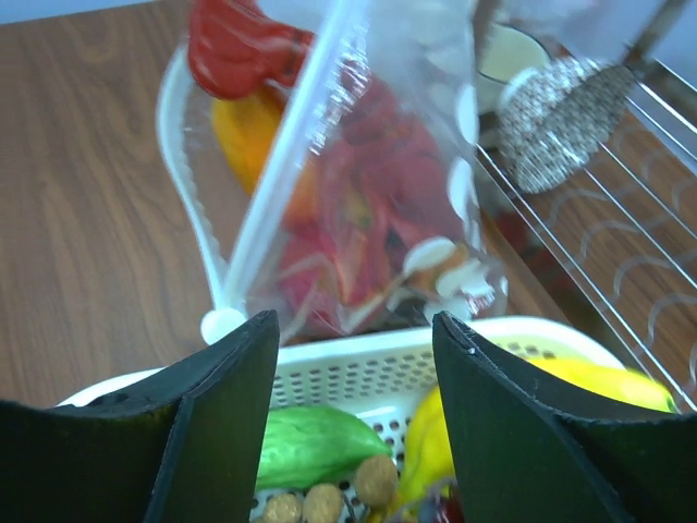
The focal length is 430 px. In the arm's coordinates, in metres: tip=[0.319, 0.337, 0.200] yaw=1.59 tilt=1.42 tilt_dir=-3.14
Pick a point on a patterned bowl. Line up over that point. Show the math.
Patterned bowl: at (555, 128)
Going straight down, the gripper lands at: (332, 410)
Error right in the image: about 0.185 m
Error up in the image: about 0.233 m
Image right, in the arm's axes = (cos(yaw), sin(yaw)) = (cos(1.59), sin(1.59)) = (-0.019, 1.000)
Image up, in the arm's axes = (-sin(yaw), cos(yaw)) = (-1.000, -0.019)
Move = error right * image right + error up * image up = 0.185 * (-0.019, 1.000) + 0.233 * (-1.000, -0.019) = (-0.237, 0.181) m
Target = tip + move = (0.319, 0.337) + (-0.237, 0.181) = (0.082, 0.518) m
Length of the move = sqrt((-0.237)^2 + 0.181^2) = 0.298 m
Lined up before moving (within 0.02 m)? 0.298 >= 0.02, so no
